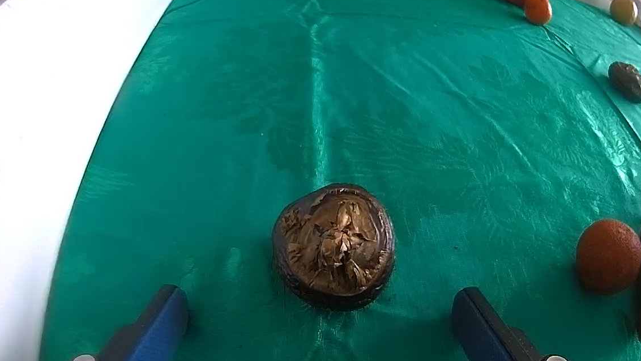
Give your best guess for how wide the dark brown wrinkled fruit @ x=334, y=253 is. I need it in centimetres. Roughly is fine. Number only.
4
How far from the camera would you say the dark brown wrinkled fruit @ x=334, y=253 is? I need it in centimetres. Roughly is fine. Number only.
10
